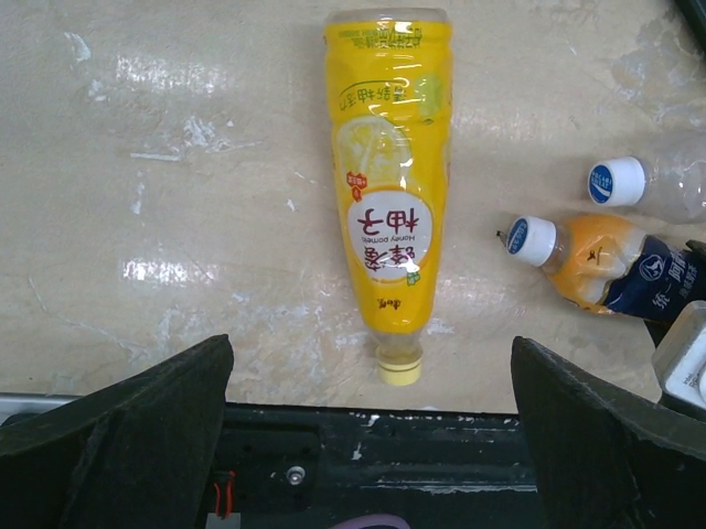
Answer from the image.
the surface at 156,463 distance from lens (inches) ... 4.0
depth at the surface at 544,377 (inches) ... 4.4
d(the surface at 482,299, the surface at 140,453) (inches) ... 10.9
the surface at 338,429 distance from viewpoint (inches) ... 13.8
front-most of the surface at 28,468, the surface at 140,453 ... surface at 28,468
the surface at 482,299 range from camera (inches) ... 13.3
